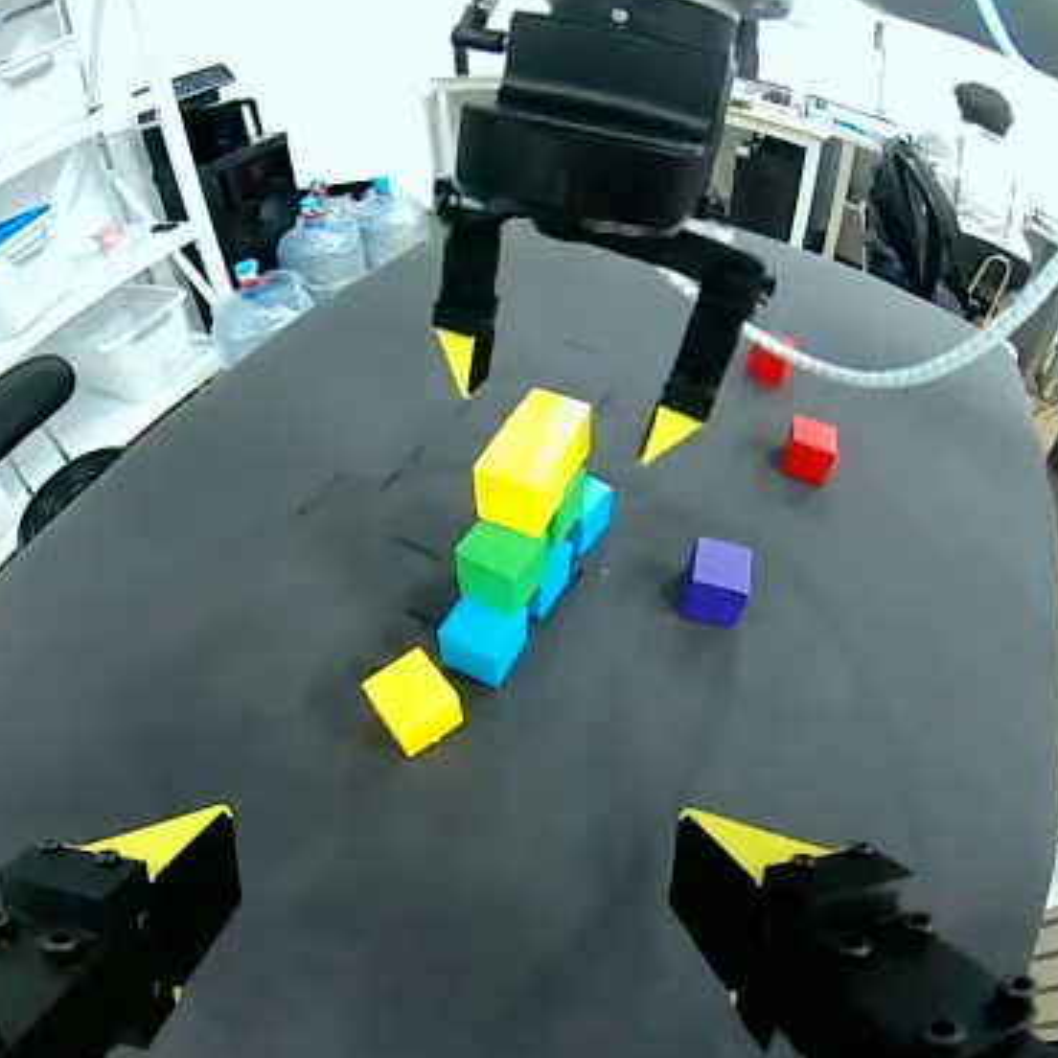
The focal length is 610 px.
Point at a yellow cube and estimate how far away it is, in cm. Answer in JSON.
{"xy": [415, 700], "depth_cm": 25.1}
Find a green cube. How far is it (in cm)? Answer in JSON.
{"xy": [498, 562], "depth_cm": 25.1}
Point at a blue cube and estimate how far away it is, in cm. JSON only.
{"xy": [478, 639], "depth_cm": 26.4}
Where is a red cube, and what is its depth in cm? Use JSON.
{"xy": [812, 452], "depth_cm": 32.5}
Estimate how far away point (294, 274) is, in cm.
138.6
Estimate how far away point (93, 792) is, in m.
0.262
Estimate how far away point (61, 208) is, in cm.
128.1
